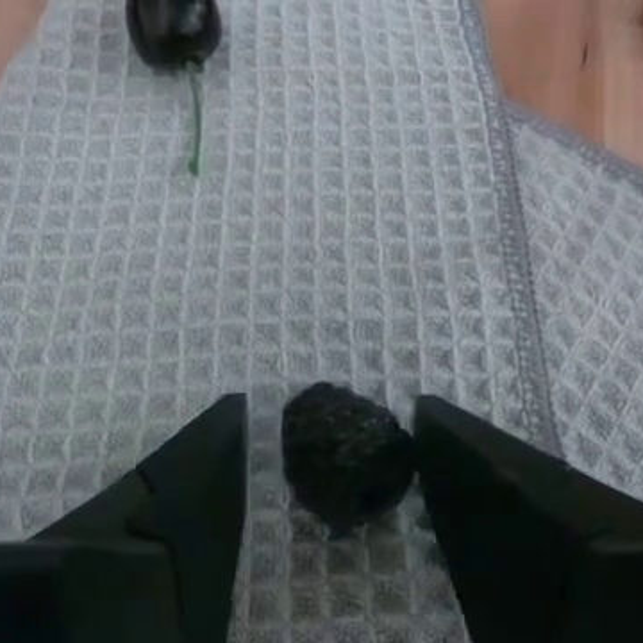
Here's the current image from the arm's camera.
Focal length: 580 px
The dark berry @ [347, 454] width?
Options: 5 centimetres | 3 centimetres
3 centimetres
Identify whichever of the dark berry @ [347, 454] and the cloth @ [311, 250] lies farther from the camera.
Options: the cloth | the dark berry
the cloth
